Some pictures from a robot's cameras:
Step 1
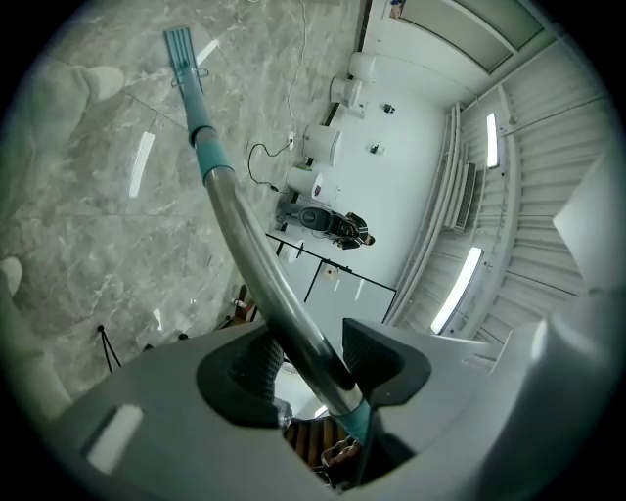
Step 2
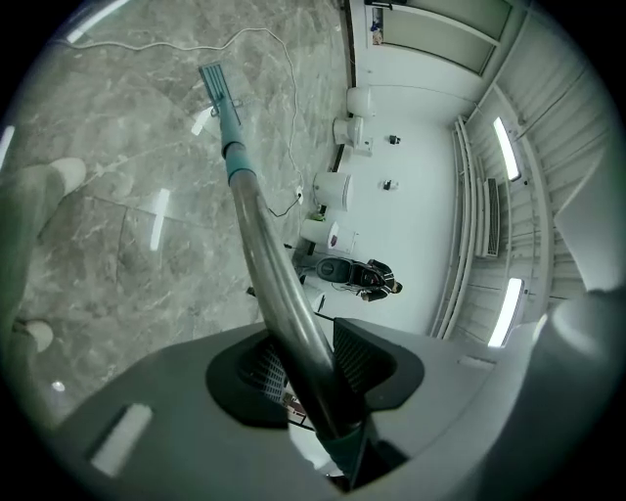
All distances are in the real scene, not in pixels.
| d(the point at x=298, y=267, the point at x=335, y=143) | 2.30 m |
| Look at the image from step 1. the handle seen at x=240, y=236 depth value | 0.09 m |
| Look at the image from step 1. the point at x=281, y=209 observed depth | 2.19 m |
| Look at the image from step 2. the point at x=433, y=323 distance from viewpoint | 2.01 m |
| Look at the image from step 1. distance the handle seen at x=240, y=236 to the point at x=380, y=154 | 3.24 m |
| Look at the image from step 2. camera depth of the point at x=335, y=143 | 2.35 m |
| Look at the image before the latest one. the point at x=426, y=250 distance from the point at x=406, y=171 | 1.55 m |
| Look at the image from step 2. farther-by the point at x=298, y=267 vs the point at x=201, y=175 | 1.63 m |
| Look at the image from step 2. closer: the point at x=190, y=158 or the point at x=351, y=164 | the point at x=190, y=158 |
